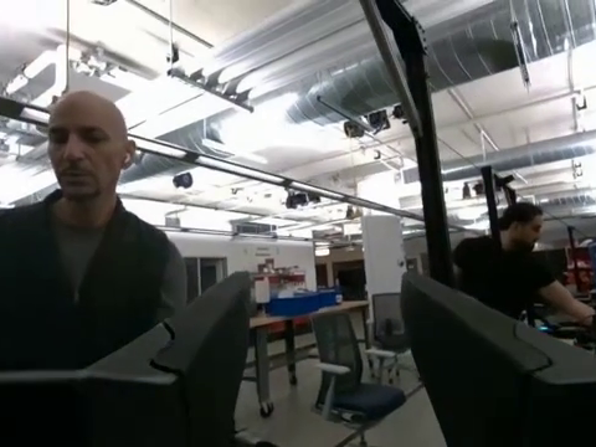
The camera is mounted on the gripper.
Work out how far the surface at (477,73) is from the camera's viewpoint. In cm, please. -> The z-distance from the camera to the surface at (477,73) is 268.7 cm.
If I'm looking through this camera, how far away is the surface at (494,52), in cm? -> From where the picture was taken, the surface at (494,52) is about 248.9 cm away.
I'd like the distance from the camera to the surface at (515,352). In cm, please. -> The surface at (515,352) appears at a camera distance of 6.4 cm.
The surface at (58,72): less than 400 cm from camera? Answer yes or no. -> Yes.
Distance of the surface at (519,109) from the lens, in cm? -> The surface at (519,109) appears at a camera distance of 393.2 cm.
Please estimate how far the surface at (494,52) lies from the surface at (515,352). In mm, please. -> The surface at (494,52) and the surface at (515,352) sit about 2905 mm from each other.
